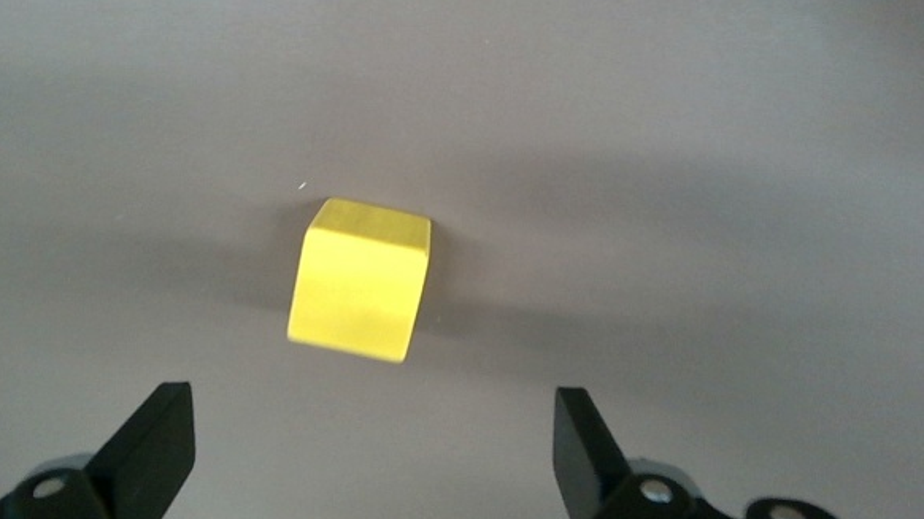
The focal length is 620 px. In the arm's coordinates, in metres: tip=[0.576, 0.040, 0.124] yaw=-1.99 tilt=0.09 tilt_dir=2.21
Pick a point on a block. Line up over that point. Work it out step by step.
Block: at (361, 281)
Going straight down, the gripper lands at: (399, 291)
Error right in the image ≈ -0.014 m
Error up in the image ≈ 0.004 m
Image right, in the arm's axes = (cos(yaw), sin(yaw)) = (cos(-1.99), sin(-1.99)) = (-0.407, -0.913)
Image up, in the arm's axes = (-sin(yaw), cos(yaw)) = (0.913, -0.407)
Move = error right × image right + error up × image up = -0.014 × (-0.407, -0.913) + 0.004 × (0.913, -0.407) = (0.009, 0.011) m
New position = tip + move = (0.576, 0.040) + (0.009, 0.011) = (0.585, 0.051) m
Length of the move = √(0.009² + 0.011²) = 0.014 m
Lined up to begin with (within 0.02 m)? 0.014 < 0.02, so yes
